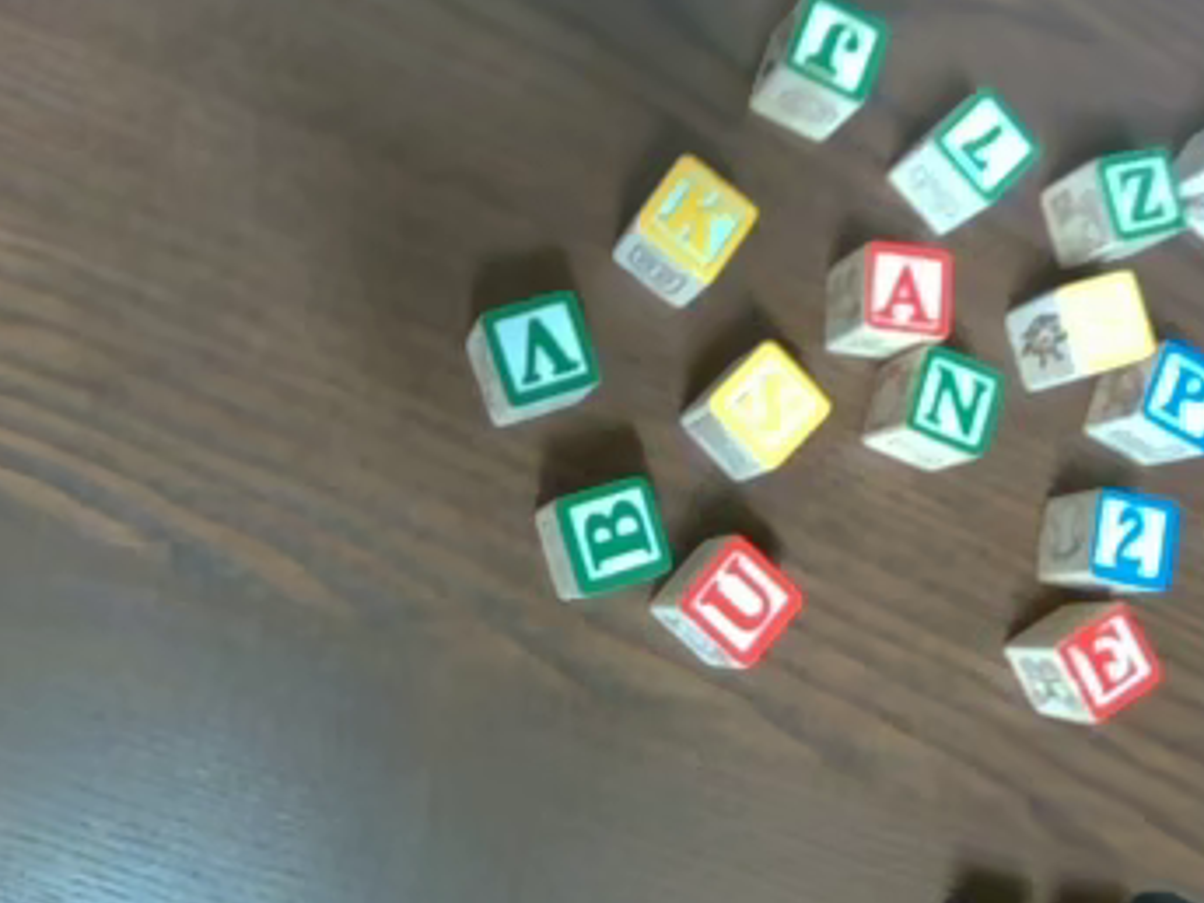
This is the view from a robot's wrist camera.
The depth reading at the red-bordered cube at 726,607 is 13.6 inches.
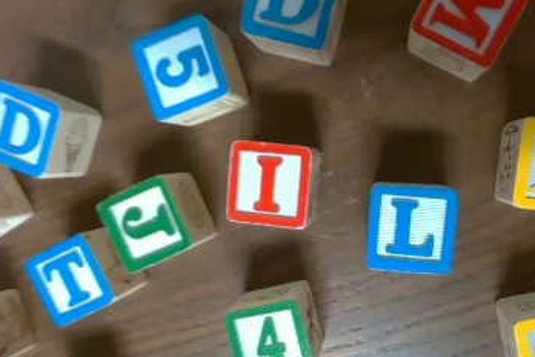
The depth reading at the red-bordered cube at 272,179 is 7.1 inches.
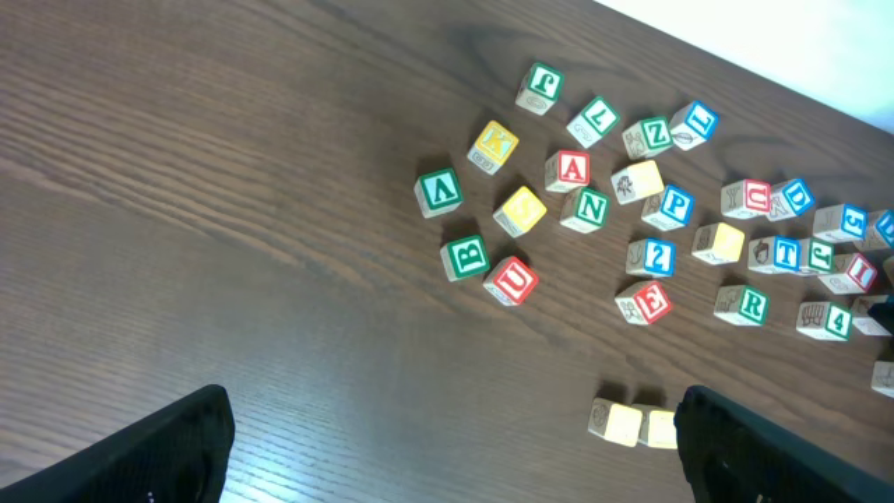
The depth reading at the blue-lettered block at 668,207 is 16.4 inches.
